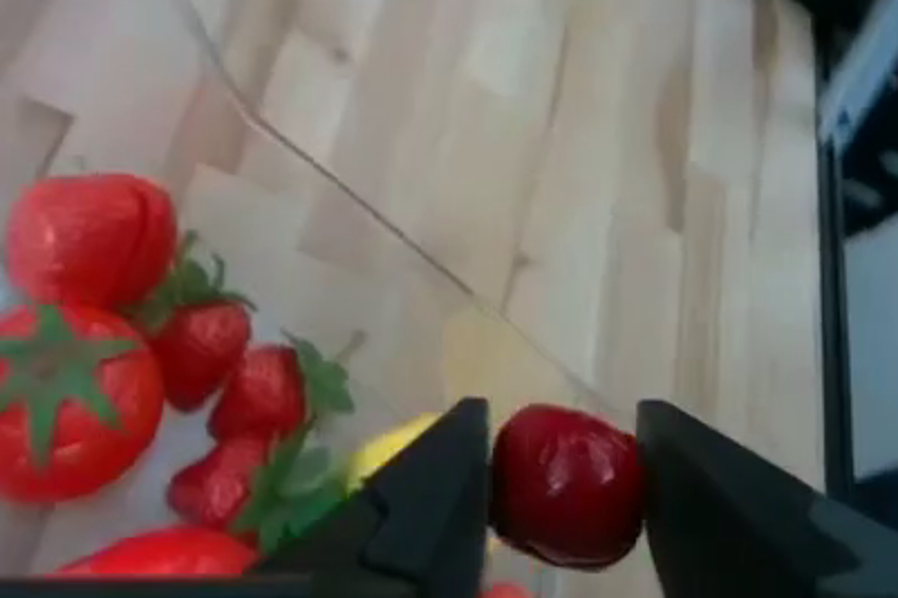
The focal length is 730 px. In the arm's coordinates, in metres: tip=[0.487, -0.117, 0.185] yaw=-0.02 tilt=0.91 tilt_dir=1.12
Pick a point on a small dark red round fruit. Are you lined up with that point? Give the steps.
Small dark red round fruit: at (565, 487)
Going straight down, the gripper lands at: (565, 429)
Offset right in the image ≈ -0.008 m
Offset up in the image ≈ -0.011 m
Image right, in the arm's axes = (cos(yaw), sin(yaw)) = (cos(-0.02), sin(-0.02)) = (1.000, -0.020)
Image up, in the arm's axes = (-sin(yaw), cos(yaw)) = (0.020, 1.000)
Move = offset right × image right + offset up × image up = -0.008 × (1.000, -0.020) + (-0.011) × (0.020, 1.000) = (-0.008, -0.011) m
Goal = tip + move = (0.487, -0.117) + (-0.008, -0.011) = (0.479, -0.128) m
Distance to move = √((-0.008)² + (-0.011)²) = 0.014 m
Lined up (within 0.02 m)? 0.014 < 0.02, so yes
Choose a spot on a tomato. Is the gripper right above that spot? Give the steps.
Tomato: at (45, 413)
Going straight down, the gripper lands at: (565, 429)
Offset right in the image ≈ -0.077 m
Offset up in the image ≈ 0.023 m
Image right, in the arm's axes = (cos(yaw), sin(yaw)) = (cos(-0.02), sin(-0.02)) = (1.000, -0.020)
Image up, in the arm's axes = (-sin(yaw), cos(yaw)) = (0.020, 1.000)
Move = offset right × image right + offset up × image up = -0.077 × (1.000, -0.020) + 0.023 × (0.020, 1.000) = (-0.077, 0.025) m
Goal = tip + move = (0.487, -0.117) + (-0.077, 0.025) = (0.410, -0.092) m
Distance to move = √((-0.077)² + 0.025²) = 0.081 m
Lined up (within 0.02 m)? 0.081 ≥ 0.02, so no
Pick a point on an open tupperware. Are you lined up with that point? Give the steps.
Open tupperware: at (225, 95)
Going straight down, the gripper lands at: (565, 429)
Offset right in the image ≈ -0.051 m
Offset up in the image ≈ 0.168 m
Image right, in the arm's axes = (cos(yaw), sin(yaw)) = (cos(-0.02), sin(-0.02)) = (1.000, -0.020)
Image up, in the arm's axes = (-sin(yaw), cos(yaw)) = (0.020, 1.000)
Move = offset right × image right + offset up × image up = -0.051 × (1.000, -0.020) + 0.168 × (0.020, 1.000) = (-0.048, 0.169) m
Goal = tip + move = (0.487, -0.117) + (-0.048, 0.169) = (0.439, 0.052) m
Distance to move = √((-0.048)² + 0.169²) = 0.176 m
Lined up (within 0.02 m)? 0.176 ≥ 0.02, so no
